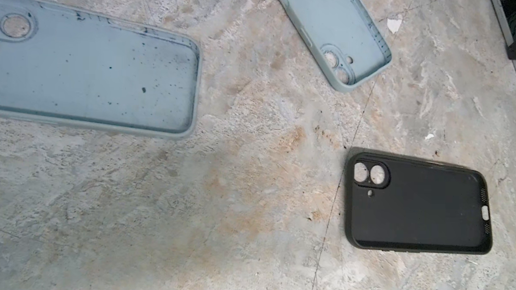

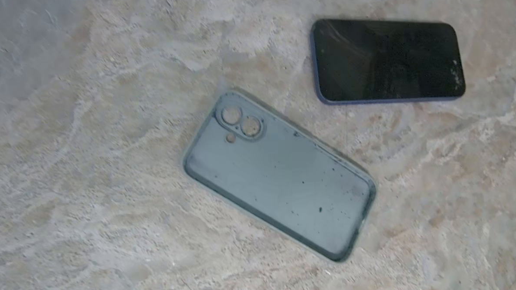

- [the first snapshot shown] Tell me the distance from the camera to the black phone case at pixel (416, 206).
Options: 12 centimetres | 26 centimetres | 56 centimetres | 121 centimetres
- 26 centimetres
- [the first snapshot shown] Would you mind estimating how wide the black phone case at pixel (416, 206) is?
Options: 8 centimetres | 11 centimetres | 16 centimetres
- 8 centimetres
